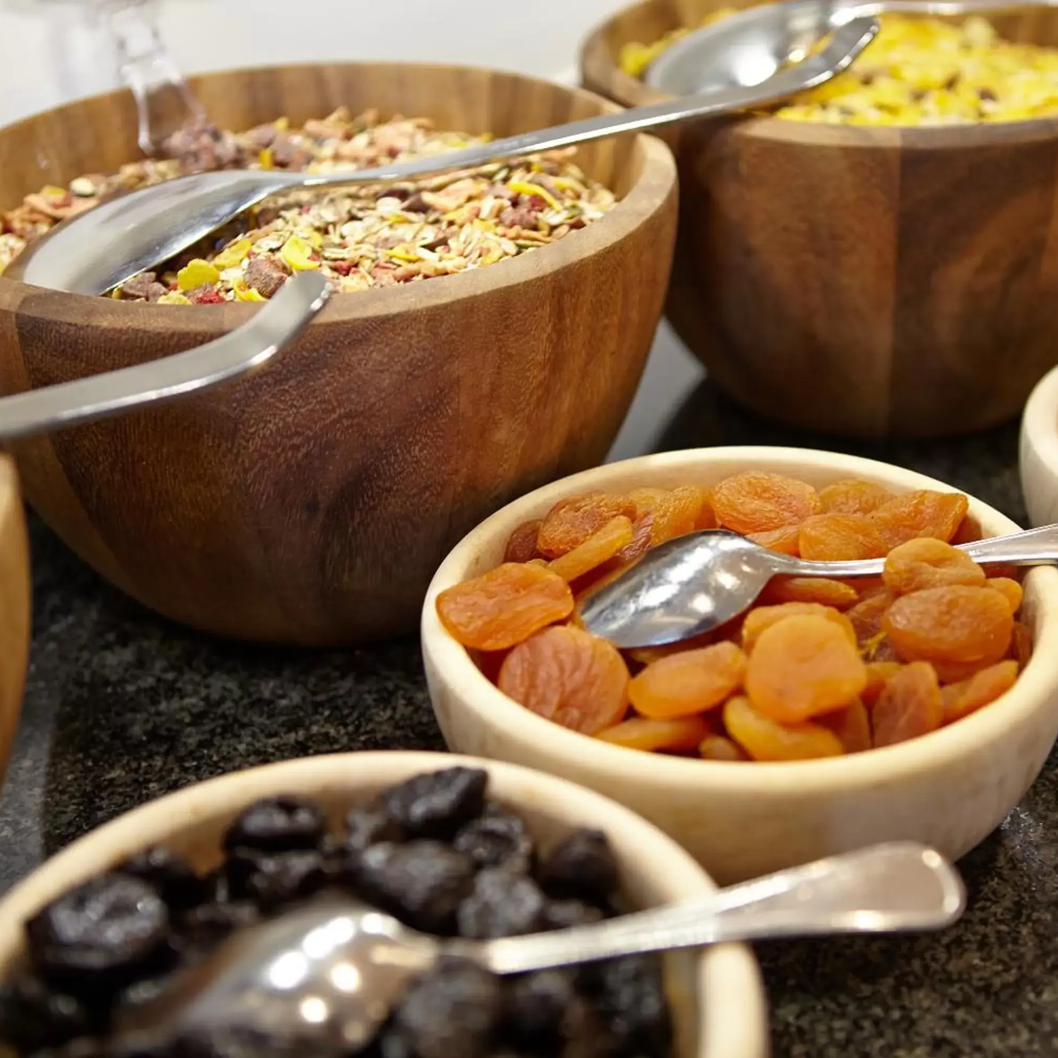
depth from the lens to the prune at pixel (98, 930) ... 491 mm
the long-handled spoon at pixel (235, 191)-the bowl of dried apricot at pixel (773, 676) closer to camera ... The bowl of dried apricot
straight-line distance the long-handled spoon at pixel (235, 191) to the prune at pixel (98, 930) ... 284 mm
